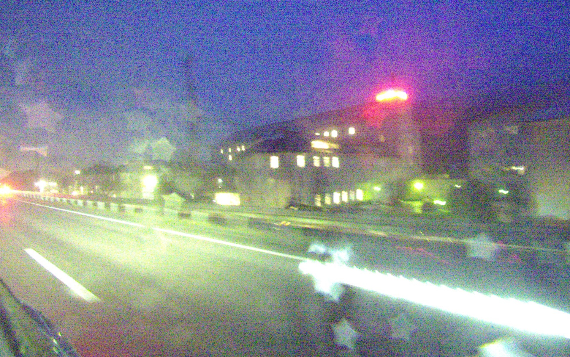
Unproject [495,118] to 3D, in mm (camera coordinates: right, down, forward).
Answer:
(46688, -12457, 64523)

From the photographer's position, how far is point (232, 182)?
226 feet

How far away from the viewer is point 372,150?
72.2 metres

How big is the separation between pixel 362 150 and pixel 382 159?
8.99m

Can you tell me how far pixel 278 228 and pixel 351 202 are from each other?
41.8 metres

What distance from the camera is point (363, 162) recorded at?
66.8 m

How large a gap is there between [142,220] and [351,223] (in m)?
9.80

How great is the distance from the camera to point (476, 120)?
66.6m

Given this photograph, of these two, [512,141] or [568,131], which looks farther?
[512,141]

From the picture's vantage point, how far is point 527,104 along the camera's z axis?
60.1 m

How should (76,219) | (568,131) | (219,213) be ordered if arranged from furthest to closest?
(568,131)
(76,219)
(219,213)

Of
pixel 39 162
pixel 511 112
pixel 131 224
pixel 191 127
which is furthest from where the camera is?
pixel 511 112

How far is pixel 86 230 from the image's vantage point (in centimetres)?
981

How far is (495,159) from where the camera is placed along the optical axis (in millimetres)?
64602

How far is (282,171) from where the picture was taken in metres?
48.8

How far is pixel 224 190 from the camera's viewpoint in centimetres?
6602

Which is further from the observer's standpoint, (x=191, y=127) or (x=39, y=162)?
(x=39, y=162)

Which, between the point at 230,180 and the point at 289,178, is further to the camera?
the point at 230,180

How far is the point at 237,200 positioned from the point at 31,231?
47.2m

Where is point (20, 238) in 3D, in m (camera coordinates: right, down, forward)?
(-7.44, 1.68, 8.46)

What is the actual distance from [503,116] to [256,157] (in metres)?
53.9

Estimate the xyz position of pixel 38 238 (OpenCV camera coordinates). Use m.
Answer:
(-6.98, 1.69, 8.52)

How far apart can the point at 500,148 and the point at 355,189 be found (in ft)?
107
